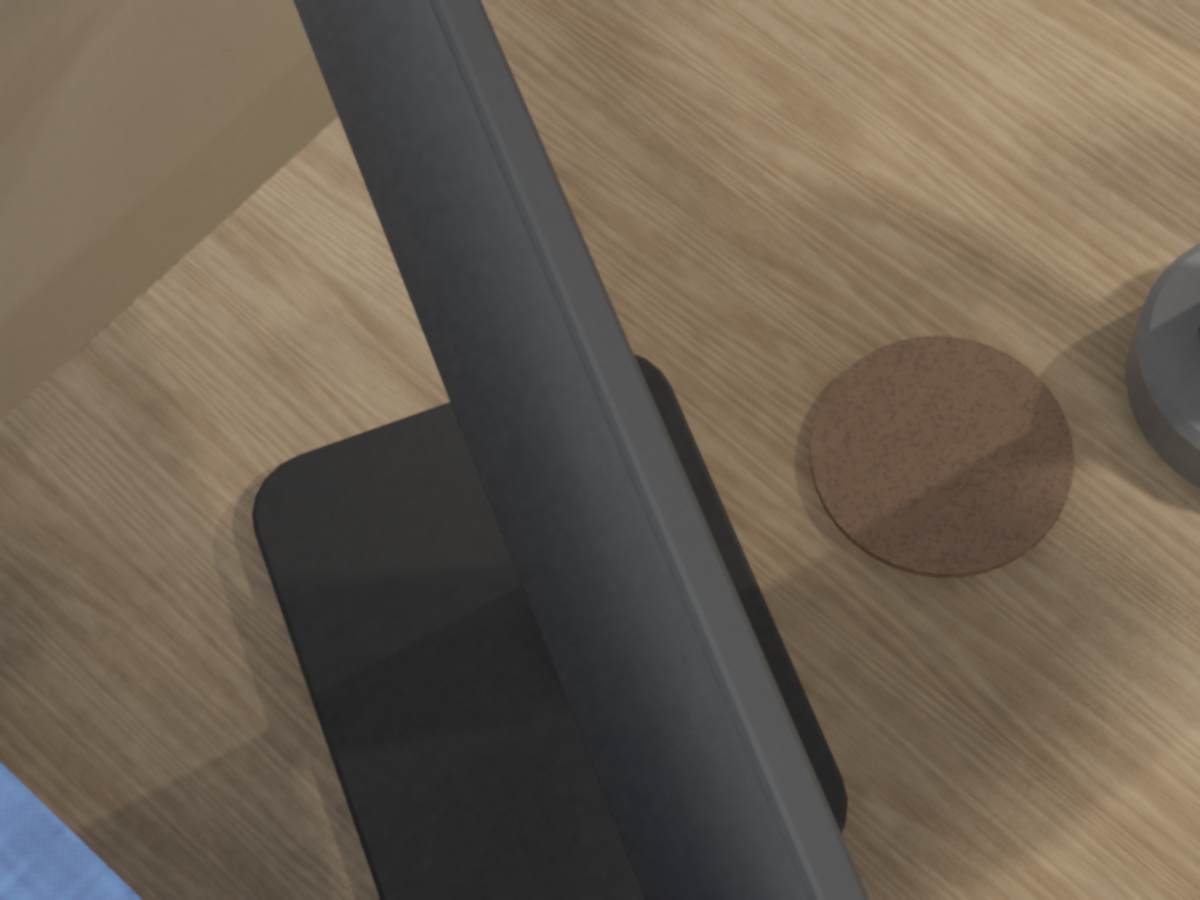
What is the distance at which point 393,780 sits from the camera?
87.2 cm

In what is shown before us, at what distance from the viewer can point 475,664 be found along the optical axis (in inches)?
35.04

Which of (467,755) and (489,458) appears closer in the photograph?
(489,458)

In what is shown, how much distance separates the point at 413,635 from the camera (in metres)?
0.896

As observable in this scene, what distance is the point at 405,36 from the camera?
1.831ft

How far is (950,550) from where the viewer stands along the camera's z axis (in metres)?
0.909

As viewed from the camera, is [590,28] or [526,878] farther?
[590,28]

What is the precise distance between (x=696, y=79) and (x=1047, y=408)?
20.5cm

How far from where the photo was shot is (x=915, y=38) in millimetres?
1011

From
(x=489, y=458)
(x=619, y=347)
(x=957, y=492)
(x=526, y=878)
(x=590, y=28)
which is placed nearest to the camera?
(x=619, y=347)

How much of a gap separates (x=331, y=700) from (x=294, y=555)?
60 millimetres

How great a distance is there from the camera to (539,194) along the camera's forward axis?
0.459m

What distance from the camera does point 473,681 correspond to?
887 mm

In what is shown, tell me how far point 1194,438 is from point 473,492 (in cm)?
27.0

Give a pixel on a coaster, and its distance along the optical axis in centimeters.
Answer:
(941,456), 92.5 centimeters

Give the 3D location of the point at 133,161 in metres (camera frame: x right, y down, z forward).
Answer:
(-0.212, -0.131, 1.096)

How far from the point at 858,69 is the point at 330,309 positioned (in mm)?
242

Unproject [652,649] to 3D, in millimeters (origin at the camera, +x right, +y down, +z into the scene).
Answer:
(11, 42, 503)
